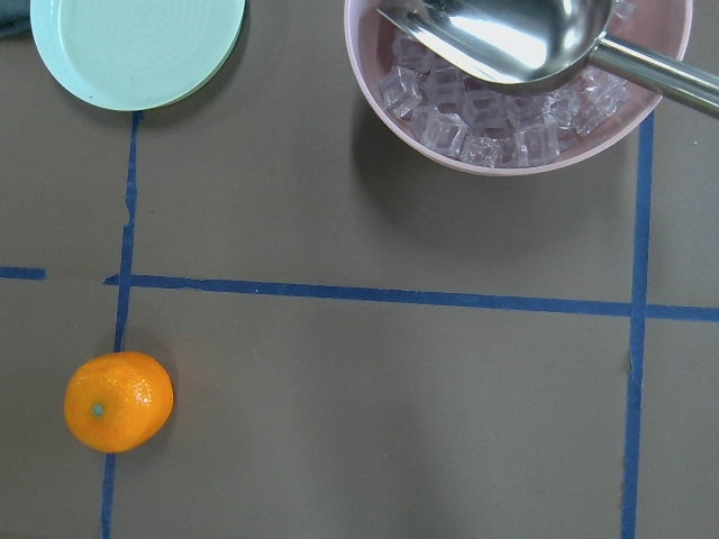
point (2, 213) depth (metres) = 0.447
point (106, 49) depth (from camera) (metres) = 0.439
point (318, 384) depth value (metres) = 0.408
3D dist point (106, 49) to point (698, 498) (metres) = 0.582
